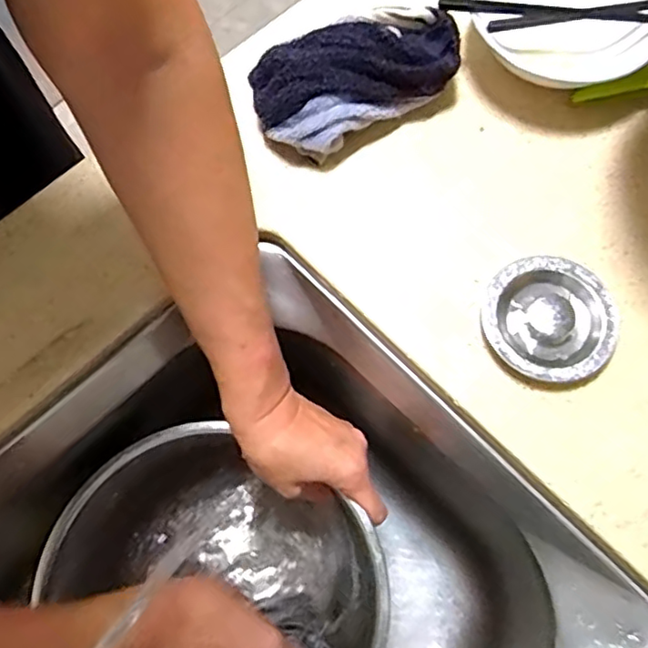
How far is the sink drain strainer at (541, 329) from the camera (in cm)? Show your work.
Endpoints: (479, 322), (619, 322)
Actual size ≈ 9.1 cm
Apparent size = 619 - 479 = 140 px
Focal length ≈ 620 px
Depth = focal length * actual size / apparent size = 620 * 9.1 / 140 = 40.3 cm
